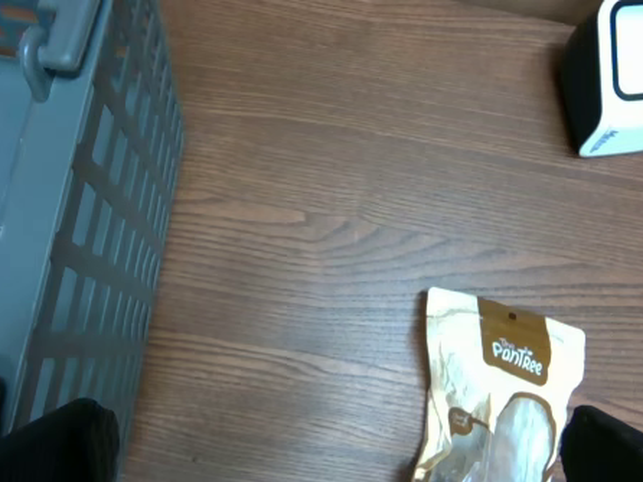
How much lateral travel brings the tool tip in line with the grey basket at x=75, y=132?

That's 89 millimeters to the left.

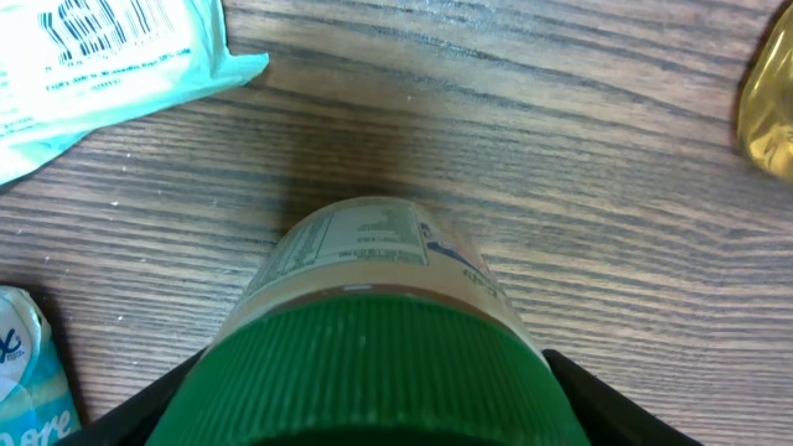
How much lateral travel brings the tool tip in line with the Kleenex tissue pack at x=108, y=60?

That's 59 millimeters to the left.

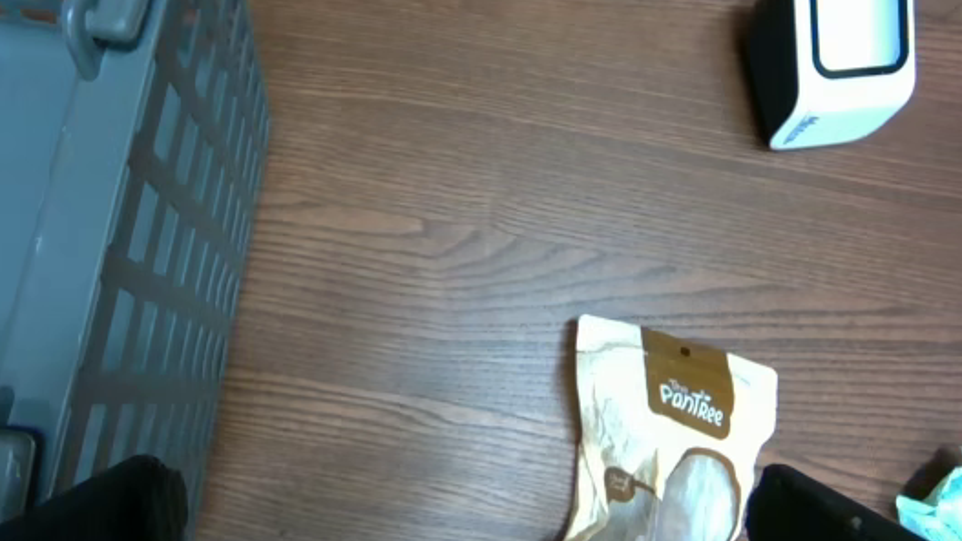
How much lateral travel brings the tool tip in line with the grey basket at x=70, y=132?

That's 105 millimeters to the left.

